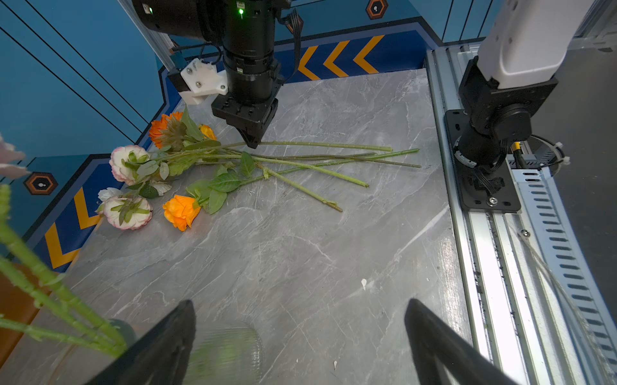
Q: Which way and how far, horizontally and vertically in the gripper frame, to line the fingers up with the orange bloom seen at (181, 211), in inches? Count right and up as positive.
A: -8.6, -5.1
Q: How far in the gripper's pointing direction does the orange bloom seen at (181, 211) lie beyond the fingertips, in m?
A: 0.282
